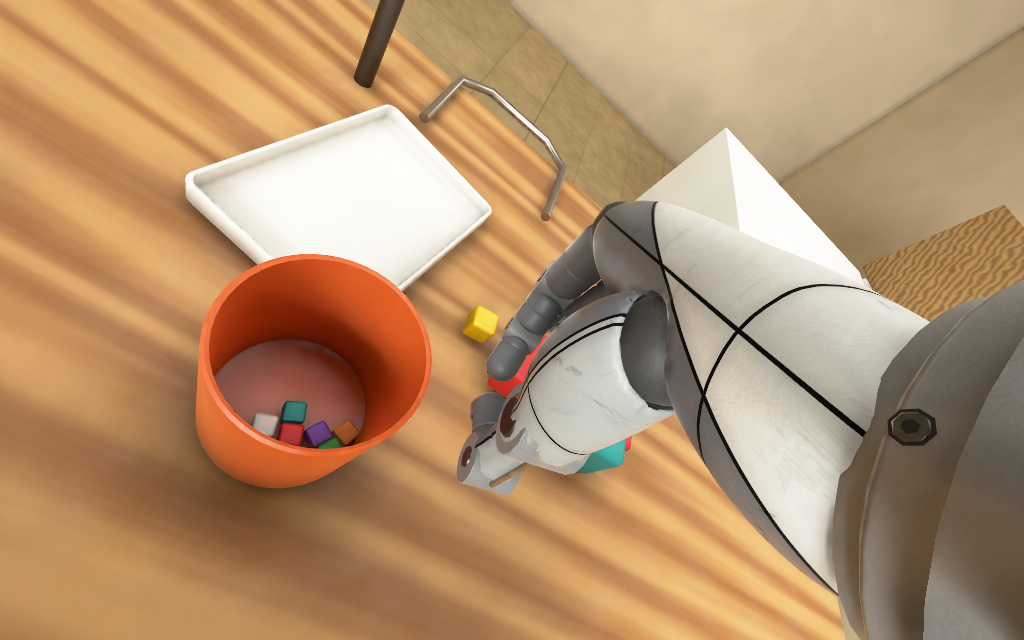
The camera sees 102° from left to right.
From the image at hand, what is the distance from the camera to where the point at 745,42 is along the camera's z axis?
2.509 m

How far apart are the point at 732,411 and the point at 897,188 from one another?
10.018ft

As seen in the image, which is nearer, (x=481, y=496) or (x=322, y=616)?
(x=322, y=616)

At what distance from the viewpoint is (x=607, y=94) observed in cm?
292.4

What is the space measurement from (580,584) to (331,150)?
432 mm

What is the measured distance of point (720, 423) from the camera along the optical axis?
0.063m

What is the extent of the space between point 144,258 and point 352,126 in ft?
0.690

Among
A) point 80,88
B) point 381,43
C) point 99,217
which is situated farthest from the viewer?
point 381,43

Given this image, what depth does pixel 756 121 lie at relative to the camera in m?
2.799

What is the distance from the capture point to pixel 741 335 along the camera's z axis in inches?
2.51

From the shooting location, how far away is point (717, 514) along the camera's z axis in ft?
1.563

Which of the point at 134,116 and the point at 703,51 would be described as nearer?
the point at 134,116

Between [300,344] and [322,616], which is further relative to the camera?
[300,344]

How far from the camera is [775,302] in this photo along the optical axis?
6.4cm

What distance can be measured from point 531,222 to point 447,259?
14.8 cm

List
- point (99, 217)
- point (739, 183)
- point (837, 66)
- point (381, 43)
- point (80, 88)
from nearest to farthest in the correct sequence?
point (99, 217) < point (80, 88) < point (381, 43) < point (739, 183) < point (837, 66)

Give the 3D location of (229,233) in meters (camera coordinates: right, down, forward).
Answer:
(-0.196, -0.060, 0.287)

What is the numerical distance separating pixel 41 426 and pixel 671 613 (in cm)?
47.0

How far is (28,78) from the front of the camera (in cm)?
26.7

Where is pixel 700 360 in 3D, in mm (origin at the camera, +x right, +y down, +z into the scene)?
(31, 7, 69)

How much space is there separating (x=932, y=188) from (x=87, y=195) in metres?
3.024

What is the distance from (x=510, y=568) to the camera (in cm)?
31.2

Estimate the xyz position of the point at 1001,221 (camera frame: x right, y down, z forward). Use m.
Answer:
(1.185, -0.238, 1.003)
